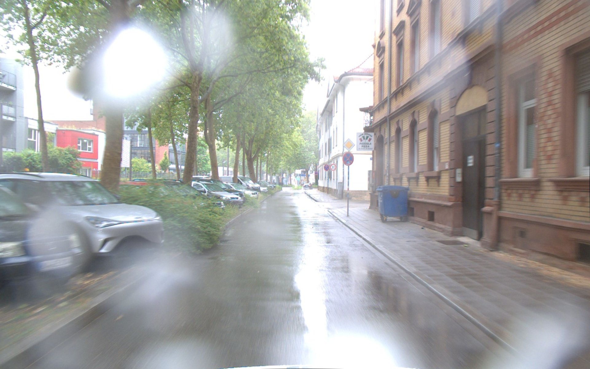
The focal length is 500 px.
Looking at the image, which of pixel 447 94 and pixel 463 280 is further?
pixel 447 94

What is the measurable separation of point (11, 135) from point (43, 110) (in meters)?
25.3

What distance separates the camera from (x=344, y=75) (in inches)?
1597

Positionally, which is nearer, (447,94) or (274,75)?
(447,94)

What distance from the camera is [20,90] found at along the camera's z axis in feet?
155

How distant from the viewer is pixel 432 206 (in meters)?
15.9

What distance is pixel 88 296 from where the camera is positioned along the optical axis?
19.3 ft

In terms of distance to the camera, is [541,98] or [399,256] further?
[399,256]

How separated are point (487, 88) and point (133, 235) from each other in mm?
8297

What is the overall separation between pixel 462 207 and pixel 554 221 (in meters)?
5.02

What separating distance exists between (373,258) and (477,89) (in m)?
4.94

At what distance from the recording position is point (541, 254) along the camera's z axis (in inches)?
357

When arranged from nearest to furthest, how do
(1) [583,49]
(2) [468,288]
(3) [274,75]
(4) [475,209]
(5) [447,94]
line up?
1. (2) [468,288]
2. (1) [583,49]
3. (4) [475,209]
4. (5) [447,94]
5. (3) [274,75]

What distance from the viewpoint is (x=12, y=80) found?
46.6m

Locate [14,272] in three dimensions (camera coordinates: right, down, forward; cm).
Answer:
(-347, 105, 604)

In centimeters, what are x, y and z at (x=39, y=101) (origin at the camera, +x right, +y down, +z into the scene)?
(-1340, -393, 2554)

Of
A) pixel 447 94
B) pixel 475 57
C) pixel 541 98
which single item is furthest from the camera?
pixel 447 94

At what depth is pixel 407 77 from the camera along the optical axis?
19532 mm

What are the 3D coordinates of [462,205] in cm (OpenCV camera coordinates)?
(442, 63, 1352)

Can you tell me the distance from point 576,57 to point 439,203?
7.13 metres

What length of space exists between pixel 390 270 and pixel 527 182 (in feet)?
10.5

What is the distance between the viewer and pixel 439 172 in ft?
49.4

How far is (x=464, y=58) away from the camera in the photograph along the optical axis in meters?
13.1
